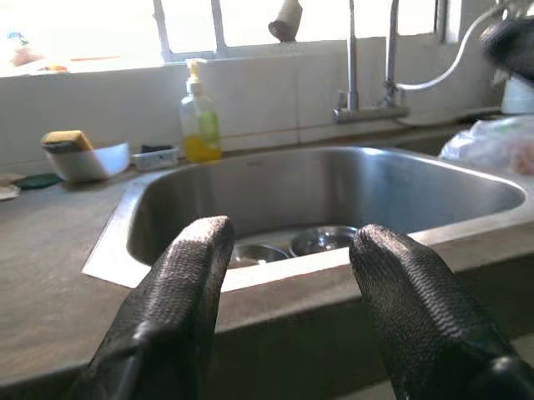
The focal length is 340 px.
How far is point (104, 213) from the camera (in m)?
0.407
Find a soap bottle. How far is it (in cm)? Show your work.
Position in the image: (197, 112)
Edge pixels: (192, 59), (204, 160)
Size in the image = sqrt((204 - 192)^2 + (160 - 59)^2) = 102 px
Actual size ≈ 18.5 cm
Depth = focal length * actual size / size in the image = 340 * 18.5 / 102 = 61.7 cm
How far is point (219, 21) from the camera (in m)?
0.721
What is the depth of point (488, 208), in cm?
42.2
